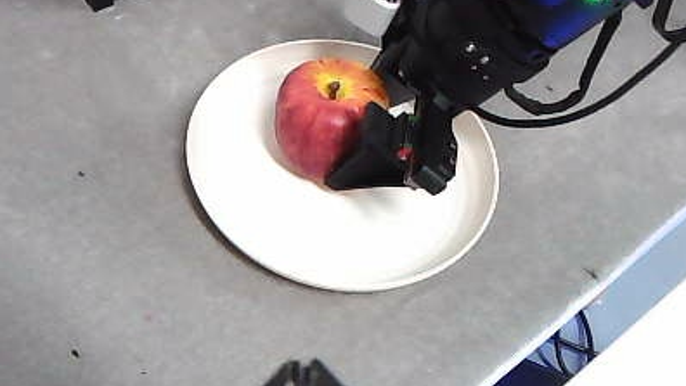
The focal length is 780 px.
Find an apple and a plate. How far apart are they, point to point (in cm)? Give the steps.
Apple: pixel (326, 96), depth ≈ 47.4 cm
Plate: pixel (361, 239), depth ≈ 48.4 cm
Gap in the image plane ≈ 9.0 cm
Depth gap = 48.4 − 47.4 = 1.0 cm
Straight-line distance = √(gap in the image plane² + depth gap²) = √(9.0² + 1.0²) = 9.1 cm
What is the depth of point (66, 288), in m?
0.45
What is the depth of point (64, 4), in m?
0.57
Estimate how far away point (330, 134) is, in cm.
47.0
